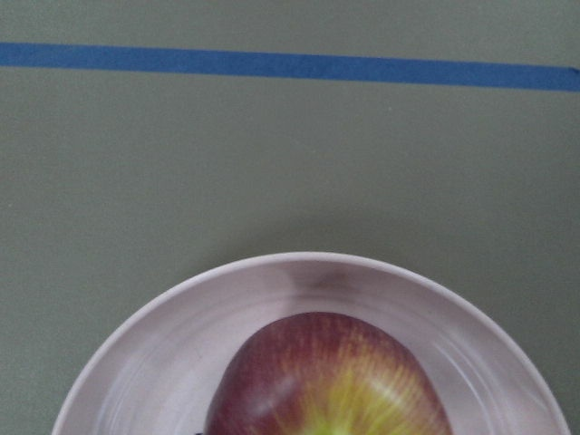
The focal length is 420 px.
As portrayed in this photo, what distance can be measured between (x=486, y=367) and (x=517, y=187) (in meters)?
0.075

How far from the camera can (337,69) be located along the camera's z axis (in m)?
0.178

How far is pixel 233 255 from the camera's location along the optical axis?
0.183 meters

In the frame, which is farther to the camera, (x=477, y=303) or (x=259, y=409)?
(x=477, y=303)

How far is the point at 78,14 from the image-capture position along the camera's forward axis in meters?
0.180

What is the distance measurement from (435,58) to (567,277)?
0.355 ft

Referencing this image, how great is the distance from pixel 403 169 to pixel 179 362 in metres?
0.123

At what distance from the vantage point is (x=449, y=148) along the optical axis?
178mm

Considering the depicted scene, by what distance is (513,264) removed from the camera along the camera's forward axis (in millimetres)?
178

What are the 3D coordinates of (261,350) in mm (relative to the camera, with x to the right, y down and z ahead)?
(-9, 40, 128)

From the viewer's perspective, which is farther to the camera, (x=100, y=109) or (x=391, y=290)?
(x=100, y=109)

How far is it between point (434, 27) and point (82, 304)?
0.632 ft

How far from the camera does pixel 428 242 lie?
0.179 metres

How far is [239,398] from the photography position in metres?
0.122

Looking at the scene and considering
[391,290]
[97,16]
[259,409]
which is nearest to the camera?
[259,409]

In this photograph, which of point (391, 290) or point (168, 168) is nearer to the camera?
point (391, 290)

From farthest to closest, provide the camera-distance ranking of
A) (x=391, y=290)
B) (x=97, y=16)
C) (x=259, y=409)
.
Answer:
(x=97, y=16) → (x=391, y=290) → (x=259, y=409)

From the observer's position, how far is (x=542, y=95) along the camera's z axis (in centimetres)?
17.5

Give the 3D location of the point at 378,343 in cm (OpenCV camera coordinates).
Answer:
(2.8, 3.9, 13.3)

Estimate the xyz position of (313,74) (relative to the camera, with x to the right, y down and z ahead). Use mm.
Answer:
(10, -61, 178)

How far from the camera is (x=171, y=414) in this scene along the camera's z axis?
176mm

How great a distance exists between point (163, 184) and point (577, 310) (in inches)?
7.29

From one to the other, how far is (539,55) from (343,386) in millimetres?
157
